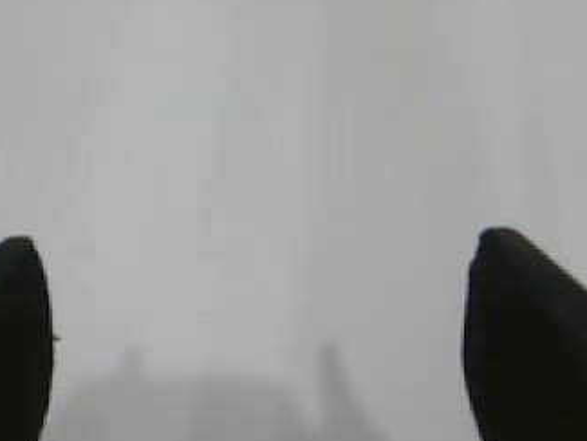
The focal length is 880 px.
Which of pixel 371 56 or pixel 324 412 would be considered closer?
pixel 324 412

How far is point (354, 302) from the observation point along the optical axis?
1.017ft

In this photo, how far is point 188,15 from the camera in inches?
14.51

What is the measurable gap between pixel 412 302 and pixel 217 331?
6.8 centimetres

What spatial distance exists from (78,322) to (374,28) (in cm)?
17.2

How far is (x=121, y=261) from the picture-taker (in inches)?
12.31

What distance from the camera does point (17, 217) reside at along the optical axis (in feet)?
1.043

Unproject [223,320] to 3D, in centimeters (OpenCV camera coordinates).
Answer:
(-2.4, 3.3, 30.4)

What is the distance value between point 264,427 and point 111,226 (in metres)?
0.089

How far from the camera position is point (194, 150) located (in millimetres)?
336

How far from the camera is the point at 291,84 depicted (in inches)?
13.95

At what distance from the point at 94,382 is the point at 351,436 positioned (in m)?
0.083

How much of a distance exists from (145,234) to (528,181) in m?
0.144

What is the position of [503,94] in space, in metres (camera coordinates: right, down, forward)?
(0.085, -0.051, 0.357)

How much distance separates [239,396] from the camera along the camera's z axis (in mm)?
293

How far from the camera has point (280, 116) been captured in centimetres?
34.6

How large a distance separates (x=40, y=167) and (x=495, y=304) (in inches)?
9.87

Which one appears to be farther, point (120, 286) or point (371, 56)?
point (371, 56)

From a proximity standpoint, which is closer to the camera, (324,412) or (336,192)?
(324,412)

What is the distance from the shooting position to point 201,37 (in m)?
0.363

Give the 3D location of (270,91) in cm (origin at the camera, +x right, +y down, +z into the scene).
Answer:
(-0.9, -5.2, 35.2)
